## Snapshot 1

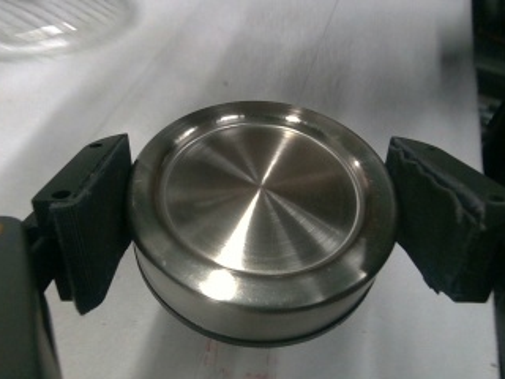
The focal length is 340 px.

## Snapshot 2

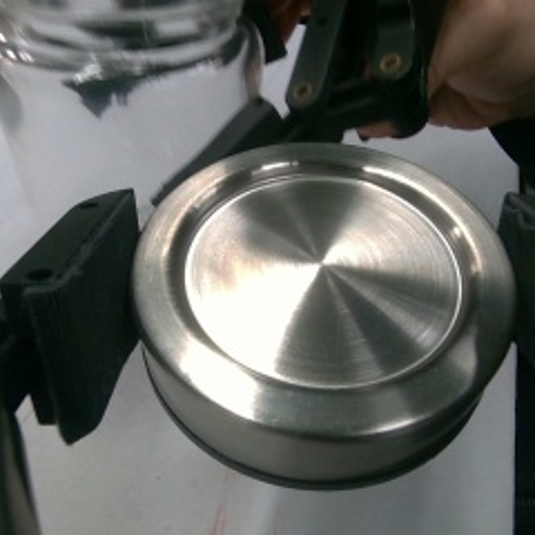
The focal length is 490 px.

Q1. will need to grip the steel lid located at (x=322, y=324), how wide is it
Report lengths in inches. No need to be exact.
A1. 3 in

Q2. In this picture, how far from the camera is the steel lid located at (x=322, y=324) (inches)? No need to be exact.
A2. 3 in

